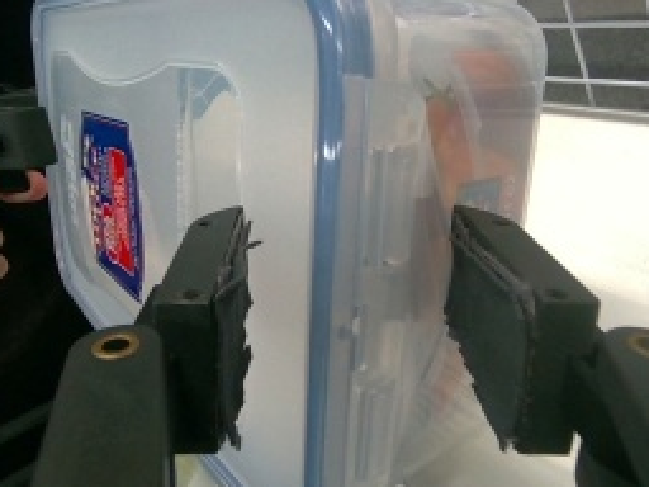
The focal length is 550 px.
Query: does the point at [117, 26] sit further than 9cm away from the lens
Answer in JSON.
Result: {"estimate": true}
Query: Work out whether the point at [107, 247] or the point at [333, 358] is the more distant one. Answer in JSON.
Result: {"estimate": "point at [107, 247]"}
Query: As seen in the photo, which lies farther from the camera: the point at [62, 470] or the point at [411, 237]? Answer in JSON.
Result: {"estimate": "point at [411, 237]"}
Query: Is the point at [348, 325] in excess of 16cm from the lens? Answer in JSON.
Result: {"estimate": false}
Query: What is the distance between the camera and the point at [396, 280]? Answer in cm. Answer in JSON.
Result: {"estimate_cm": 9.7}
Query: Work out how far the point at [411, 237] is from the point at [333, 358]. Answer in cm. Answer in JSON.
Result: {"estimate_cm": 2.5}
